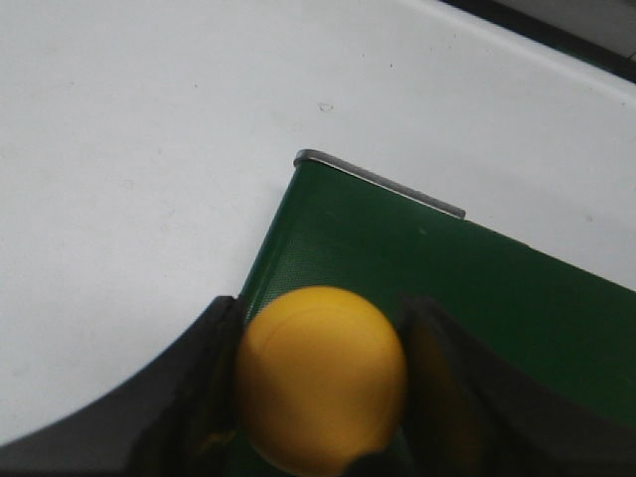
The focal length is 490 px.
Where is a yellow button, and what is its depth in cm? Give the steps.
Pixel: (321, 365)
Edge pixels: (236, 381), (405, 381)
Apparent size = 405 − 236 = 169 px
Actual size ≈ 3.6 cm
Depth = focal length × actual size / apparent size = 490 × 3.6 / 169 = 10.4 cm
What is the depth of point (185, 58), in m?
0.306
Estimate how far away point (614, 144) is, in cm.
33.0
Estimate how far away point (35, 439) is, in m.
0.064
